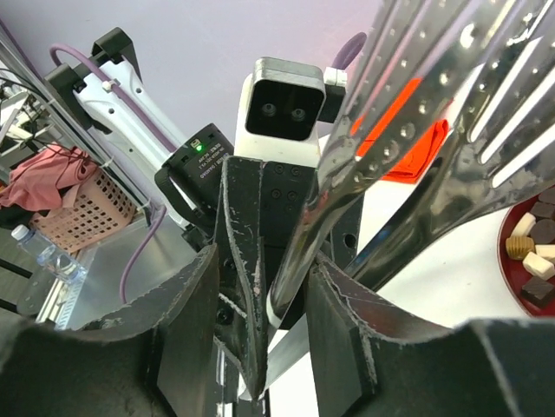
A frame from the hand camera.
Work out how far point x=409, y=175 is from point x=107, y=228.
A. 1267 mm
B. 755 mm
B
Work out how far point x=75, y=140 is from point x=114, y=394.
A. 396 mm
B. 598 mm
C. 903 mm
C
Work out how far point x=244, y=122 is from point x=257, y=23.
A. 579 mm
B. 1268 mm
A
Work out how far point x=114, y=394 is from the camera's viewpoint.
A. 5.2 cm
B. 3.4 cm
A
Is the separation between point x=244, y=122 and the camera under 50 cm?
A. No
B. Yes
B
